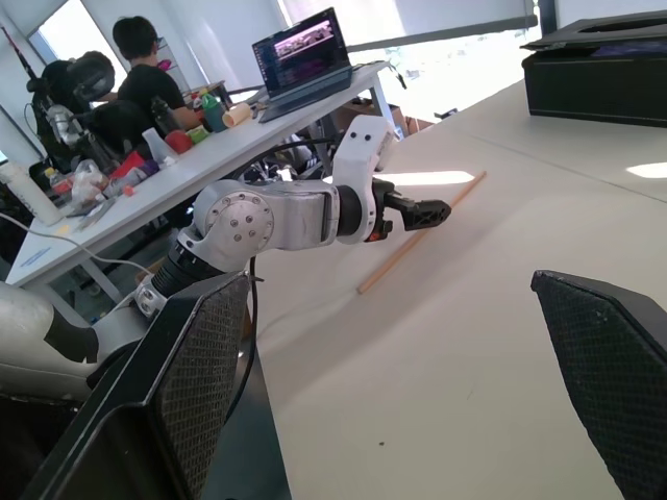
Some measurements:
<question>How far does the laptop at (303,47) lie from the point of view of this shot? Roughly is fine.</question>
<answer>Somewhere near 1.50 meters.</answer>
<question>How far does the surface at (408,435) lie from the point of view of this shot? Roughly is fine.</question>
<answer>Somewhere near 0.29 meters.</answer>
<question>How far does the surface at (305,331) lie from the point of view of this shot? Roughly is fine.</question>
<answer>Somewhere near 0.42 meters.</answer>
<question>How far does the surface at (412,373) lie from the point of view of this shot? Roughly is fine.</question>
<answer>Somewhere near 0.33 meters.</answer>
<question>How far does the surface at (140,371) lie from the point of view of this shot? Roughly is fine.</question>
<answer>Somewhere near 0.06 meters.</answer>
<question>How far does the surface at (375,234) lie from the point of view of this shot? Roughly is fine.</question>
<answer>Somewhere near 0.42 meters.</answer>
